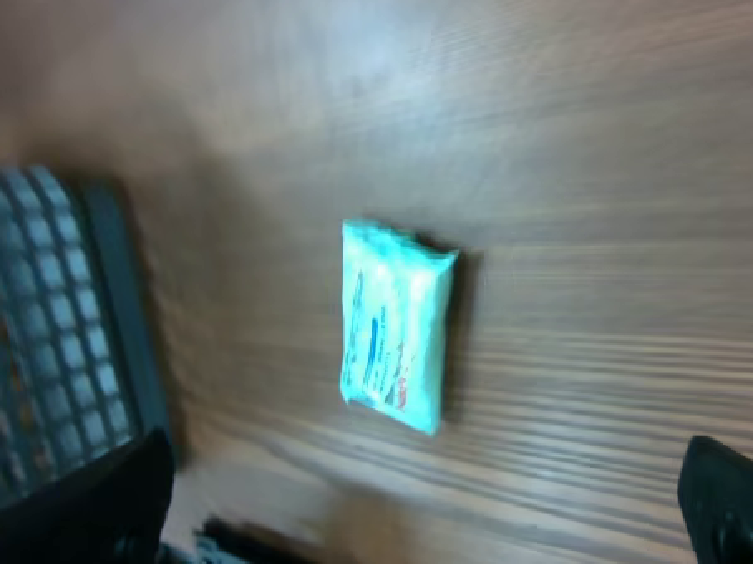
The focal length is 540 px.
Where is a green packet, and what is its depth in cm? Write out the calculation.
Pixel: (395, 272)
Endpoints: (382, 412), (400, 232)
Apparent span = √((400 − 382)² + (412 − 232)²) = 181 px
True span ≈ 11.2 cm
Distance = focal length × true span / apparent span = 540 × 11.2 / 181 = 33.4 cm
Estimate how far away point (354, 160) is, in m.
0.343
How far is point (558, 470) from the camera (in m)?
0.312
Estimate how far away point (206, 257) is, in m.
0.451
